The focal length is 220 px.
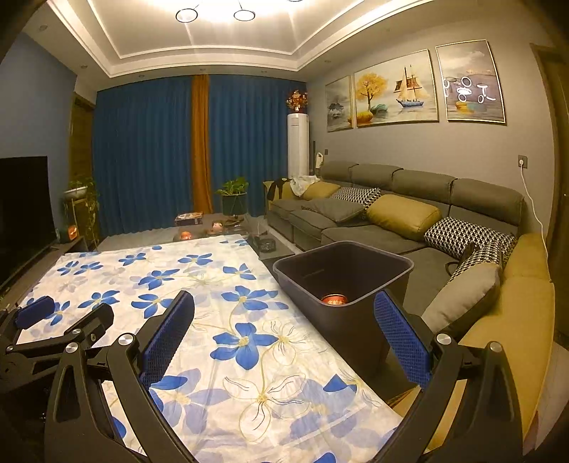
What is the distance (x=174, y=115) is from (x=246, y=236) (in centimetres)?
271.8

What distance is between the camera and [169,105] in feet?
8.430

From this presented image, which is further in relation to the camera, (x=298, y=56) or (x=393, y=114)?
(x=298, y=56)

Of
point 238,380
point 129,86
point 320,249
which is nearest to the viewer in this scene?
point 238,380

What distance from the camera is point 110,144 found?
2331 mm

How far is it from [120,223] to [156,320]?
360.8cm

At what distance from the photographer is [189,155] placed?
2930 millimetres

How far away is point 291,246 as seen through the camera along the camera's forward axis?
231.8cm

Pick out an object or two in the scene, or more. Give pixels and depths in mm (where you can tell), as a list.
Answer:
- bin (341, 281): 555 mm
- grey sofa (391, 228): 1584 mm
- low glass table (252, 225)
- red can (333, 299)

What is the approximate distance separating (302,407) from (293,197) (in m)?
2.765

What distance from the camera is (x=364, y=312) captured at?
31.5cm

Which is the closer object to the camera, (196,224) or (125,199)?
(196,224)

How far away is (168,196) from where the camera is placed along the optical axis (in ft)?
9.695

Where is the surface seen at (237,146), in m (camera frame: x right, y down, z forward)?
(-0.708, -1.338, 3.184)

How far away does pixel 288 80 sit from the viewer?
123.70 inches

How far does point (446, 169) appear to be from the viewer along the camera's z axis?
57.54 inches

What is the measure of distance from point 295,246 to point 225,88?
8.769ft

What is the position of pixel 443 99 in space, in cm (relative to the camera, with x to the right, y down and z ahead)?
(141.4, -117.3, 127.3)
